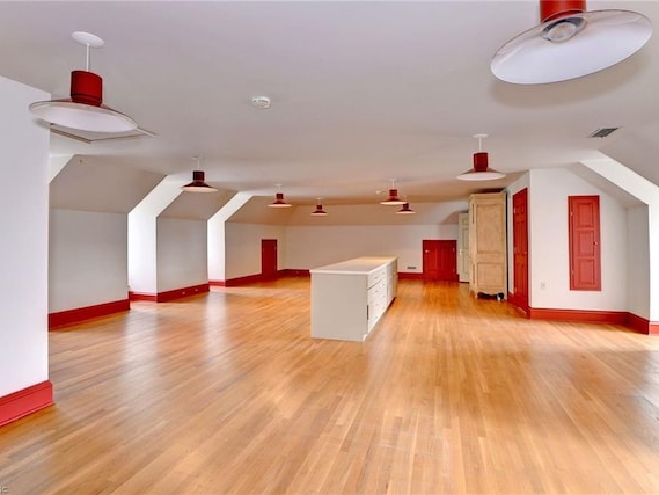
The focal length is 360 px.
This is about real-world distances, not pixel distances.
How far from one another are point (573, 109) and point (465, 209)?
7597mm

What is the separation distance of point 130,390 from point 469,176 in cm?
371

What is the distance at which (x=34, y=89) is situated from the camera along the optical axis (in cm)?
273

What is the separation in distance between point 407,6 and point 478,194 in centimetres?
681

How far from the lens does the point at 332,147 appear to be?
4395 mm

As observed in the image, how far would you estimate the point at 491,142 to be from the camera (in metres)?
4.08

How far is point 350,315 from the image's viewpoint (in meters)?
4.67

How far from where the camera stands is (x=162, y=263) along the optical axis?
7733 mm

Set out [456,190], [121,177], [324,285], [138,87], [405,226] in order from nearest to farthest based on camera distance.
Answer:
[138,87] < [324,285] < [121,177] < [456,190] < [405,226]

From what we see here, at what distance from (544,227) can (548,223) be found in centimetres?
9

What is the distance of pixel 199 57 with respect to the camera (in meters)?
2.21

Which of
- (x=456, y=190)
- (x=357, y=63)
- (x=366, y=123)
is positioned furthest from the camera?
(x=456, y=190)

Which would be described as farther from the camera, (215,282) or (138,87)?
(215,282)

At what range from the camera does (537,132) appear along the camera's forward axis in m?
3.72

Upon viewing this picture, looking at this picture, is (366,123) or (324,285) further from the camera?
(324,285)

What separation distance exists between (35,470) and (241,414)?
1184 millimetres

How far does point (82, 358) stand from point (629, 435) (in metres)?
4.95

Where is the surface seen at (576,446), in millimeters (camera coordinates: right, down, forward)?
(1534, 1237, 2222)

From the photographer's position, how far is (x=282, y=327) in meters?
5.41

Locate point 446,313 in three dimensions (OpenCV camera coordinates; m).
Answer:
(2.06, 1.16, 6.35)

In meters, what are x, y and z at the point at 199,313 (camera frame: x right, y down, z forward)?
(-2.28, 1.17, 6.48)

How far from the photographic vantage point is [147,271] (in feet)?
25.0

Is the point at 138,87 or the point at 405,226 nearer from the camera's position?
the point at 138,87
